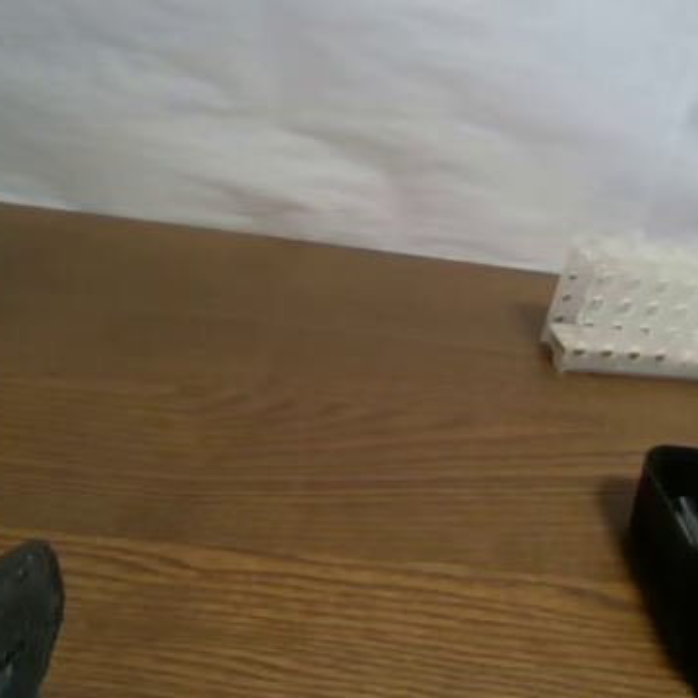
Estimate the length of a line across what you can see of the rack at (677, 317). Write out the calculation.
Actual size ≈ 9.8 cm
Edges: (672, 376), (683, 248)
Size in pixels = √((683 - 672)² + (376 - 248)²) = 128 px
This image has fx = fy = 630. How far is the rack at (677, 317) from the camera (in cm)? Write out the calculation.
Distance from the camera = focal length · actual size / size in pixels = 630 · 9.8 / 128 = 48.2 cm
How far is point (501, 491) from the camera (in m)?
0.365
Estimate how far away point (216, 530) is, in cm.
31.5
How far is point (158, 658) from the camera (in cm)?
25.5
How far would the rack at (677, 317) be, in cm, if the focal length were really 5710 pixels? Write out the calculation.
Distance from the camera = focal length · actual size / size in pixels = 5710 · 9.8 / 128 = 437.2 cm
